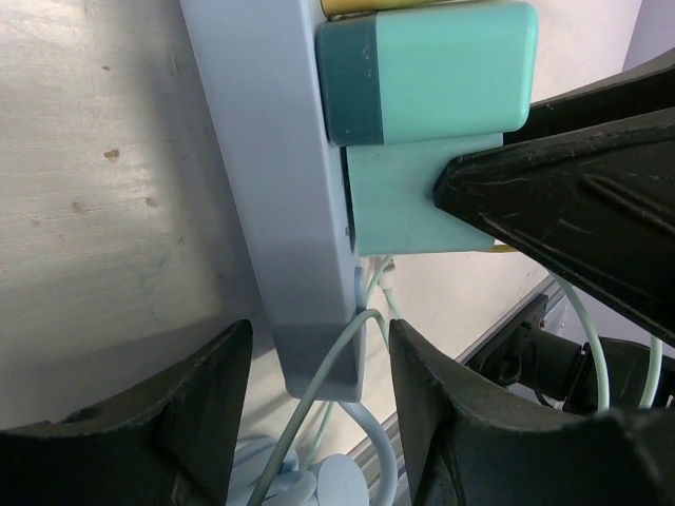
(1) I need to know which of the point at (496, 232) and the point at (466, 328) is farther from the camera.
Solution: point at (466, 328)
(2) What is the Euclidean distance between the point at (402, 246) and the point at (496, 232) (m)? Digits only.
Solution: 0.028
(3) Estimate the camera's range to the point at (403, 258). (in m) Digits only.
Solution: 0.232
(4) Which is further into the scene, the point at (114, 261) or the point at (257, 446)?
Solution: point at (257, 446)
(5) Pick the nearer of the point at (522, 181) and the point at (402, 246).
Solution: point at (522, 181)
(6) Length of the straight line joining the point at (257, 446) and the point at (403, 258) (m)? Digits only.
Solution: 0.121
